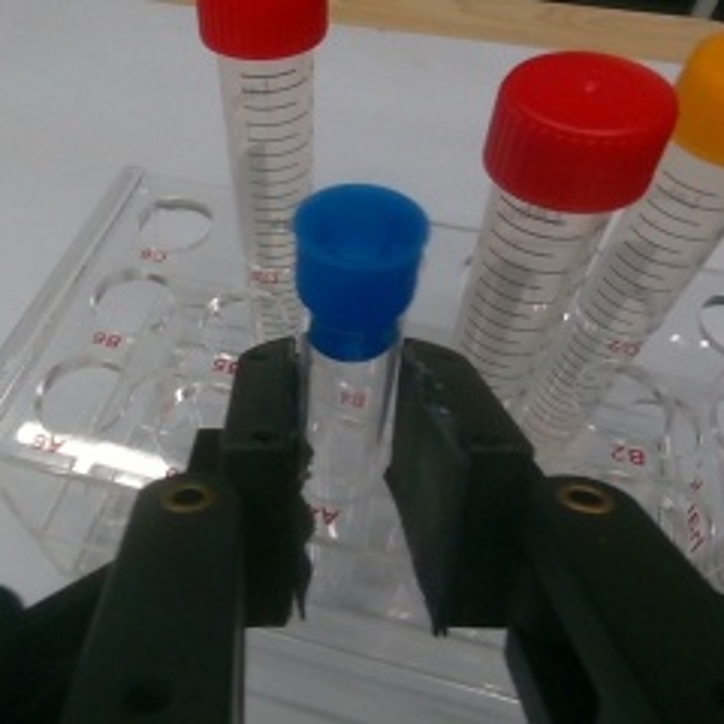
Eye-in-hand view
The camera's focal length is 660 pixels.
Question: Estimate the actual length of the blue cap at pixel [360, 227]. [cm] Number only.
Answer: 1.9

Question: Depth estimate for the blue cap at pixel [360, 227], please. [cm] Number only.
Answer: 6.6

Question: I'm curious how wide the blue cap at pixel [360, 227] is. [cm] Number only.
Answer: 1.2

